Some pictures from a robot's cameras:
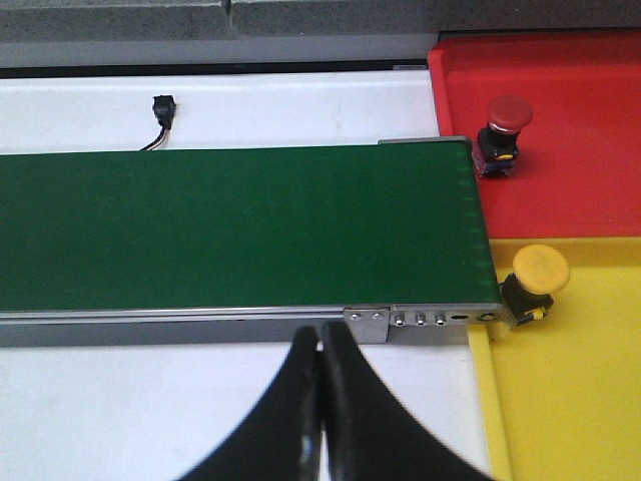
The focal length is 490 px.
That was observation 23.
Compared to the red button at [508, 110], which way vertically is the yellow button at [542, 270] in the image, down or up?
down
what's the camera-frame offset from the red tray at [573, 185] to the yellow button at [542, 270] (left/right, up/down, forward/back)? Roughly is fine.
left 9 cm, then down 7 cm, then back 13 cm
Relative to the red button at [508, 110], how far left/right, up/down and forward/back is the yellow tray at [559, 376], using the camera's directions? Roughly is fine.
right 2 cm, then down 21 cm, then back 5 cm
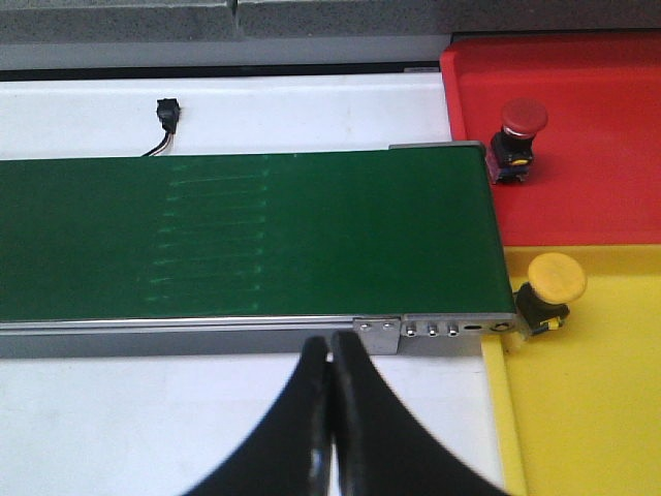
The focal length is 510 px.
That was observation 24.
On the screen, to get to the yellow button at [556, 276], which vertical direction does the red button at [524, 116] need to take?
down
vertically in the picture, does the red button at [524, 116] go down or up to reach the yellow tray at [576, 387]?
down
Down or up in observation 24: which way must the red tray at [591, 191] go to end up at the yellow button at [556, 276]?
down
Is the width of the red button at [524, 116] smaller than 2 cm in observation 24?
nope
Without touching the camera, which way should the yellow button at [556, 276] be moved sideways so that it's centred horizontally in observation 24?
left
